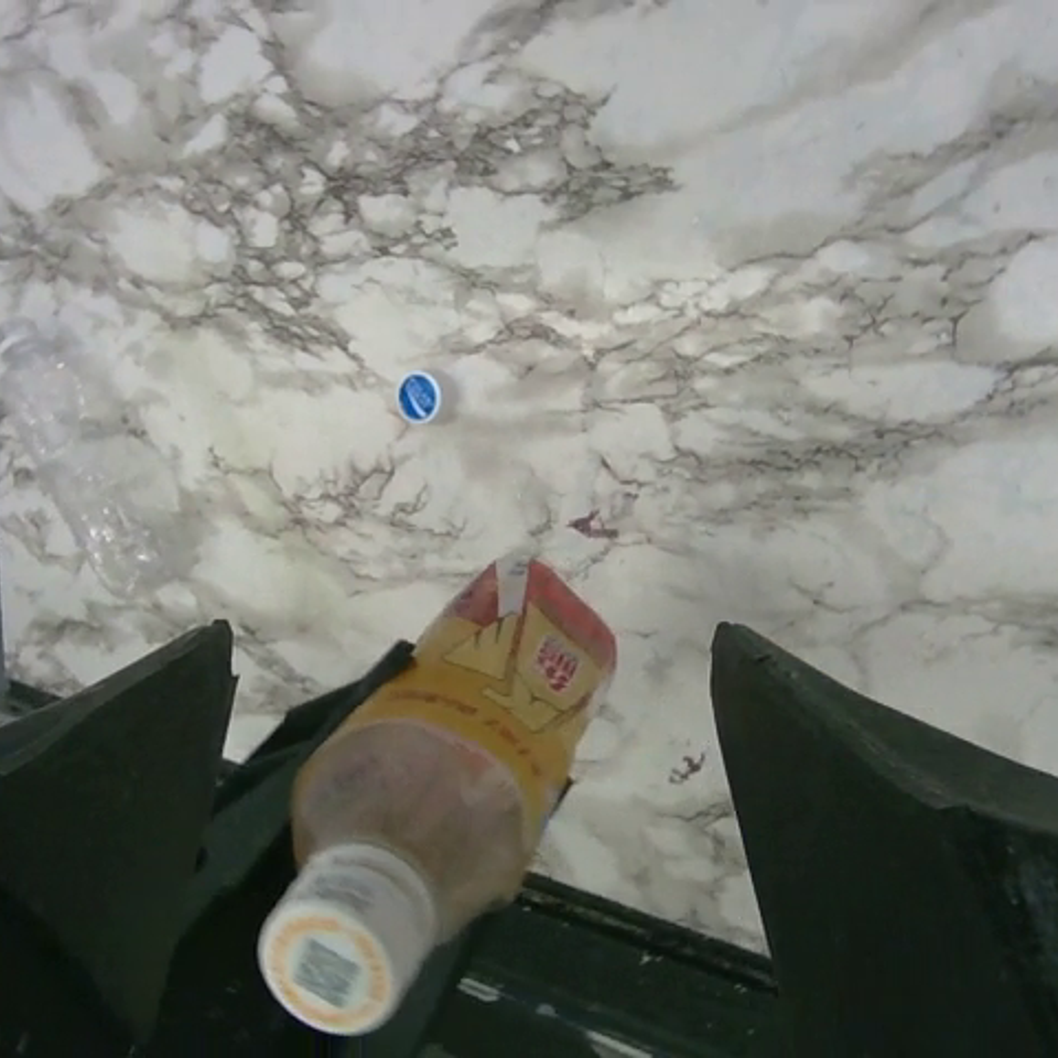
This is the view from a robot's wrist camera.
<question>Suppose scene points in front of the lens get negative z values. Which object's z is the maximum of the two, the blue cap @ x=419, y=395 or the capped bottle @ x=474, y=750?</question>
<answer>The capped bottle</answer>
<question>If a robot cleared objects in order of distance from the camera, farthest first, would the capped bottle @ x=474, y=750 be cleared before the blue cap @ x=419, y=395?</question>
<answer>No</answer>
